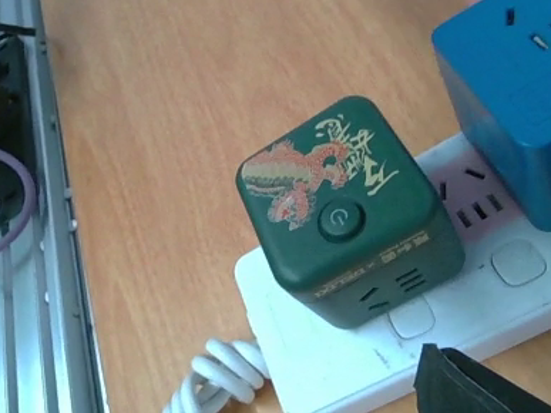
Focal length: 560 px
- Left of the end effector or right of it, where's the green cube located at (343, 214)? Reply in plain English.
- The green cube located at (343, 214) is positioned to the gripper's right.
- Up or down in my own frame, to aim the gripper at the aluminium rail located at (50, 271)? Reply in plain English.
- To aim directly at the aluminium rail located at (50, 271), the end effector must shift, in its own frame, down.
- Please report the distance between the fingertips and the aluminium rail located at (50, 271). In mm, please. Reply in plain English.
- Measured at the fingertips, my distance to the aluminium rail located at (50, 271) is 287 millimeters.
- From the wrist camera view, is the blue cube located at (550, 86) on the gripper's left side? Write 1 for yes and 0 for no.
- 0
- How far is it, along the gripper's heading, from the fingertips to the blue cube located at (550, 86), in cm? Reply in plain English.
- The blue cube located at (550, 86) lies ahead of the gripper tips, along the gripper axis, by 8.3 centimeters.
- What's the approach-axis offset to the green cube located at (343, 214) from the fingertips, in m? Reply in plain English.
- In the pointing direction, the distance still to close between the jaws and the green cube located at (343, 214) is 0.080 meters.
